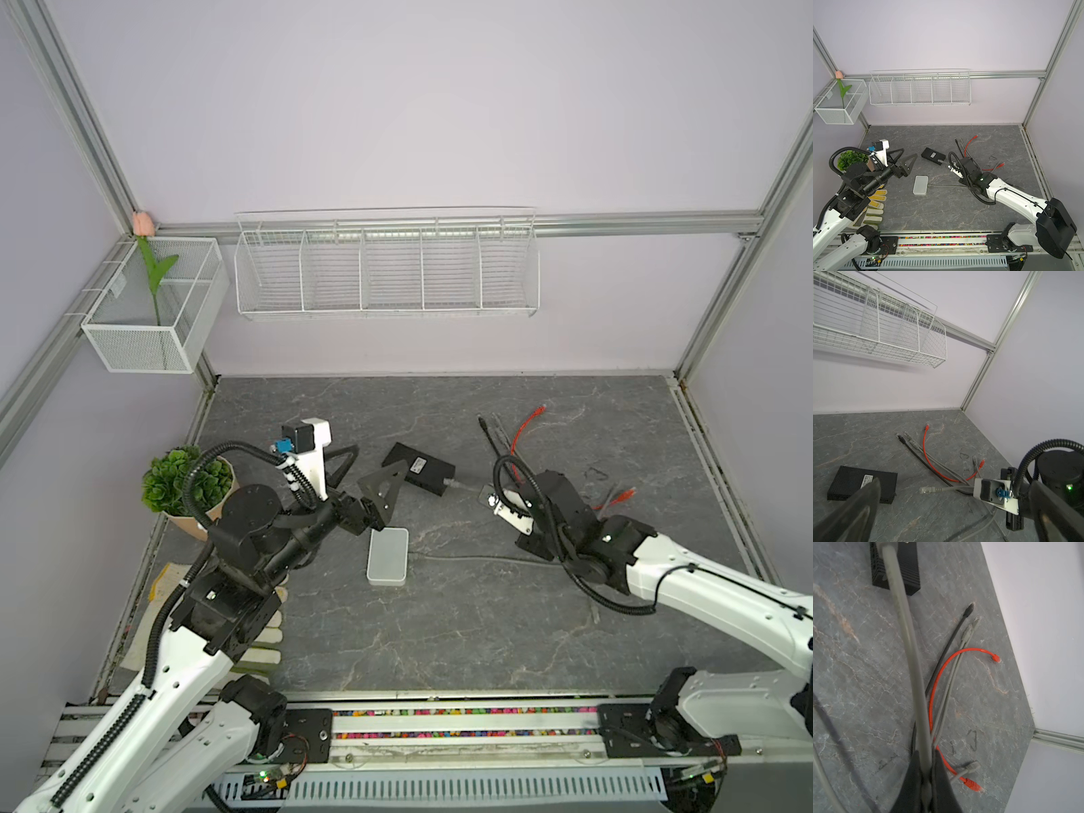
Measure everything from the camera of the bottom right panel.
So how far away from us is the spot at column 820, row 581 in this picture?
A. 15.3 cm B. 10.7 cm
A. 15.3 cm
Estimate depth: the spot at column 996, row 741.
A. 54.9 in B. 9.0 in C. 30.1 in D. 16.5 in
D. 16.5 in
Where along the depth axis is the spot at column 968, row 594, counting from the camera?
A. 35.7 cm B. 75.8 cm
A. 35.7 cm
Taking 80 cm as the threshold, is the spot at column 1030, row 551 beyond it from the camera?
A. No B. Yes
A. No
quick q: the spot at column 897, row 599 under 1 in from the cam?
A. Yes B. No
B. No
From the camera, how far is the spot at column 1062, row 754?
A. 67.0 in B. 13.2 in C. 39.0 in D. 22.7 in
D. 22.7 in
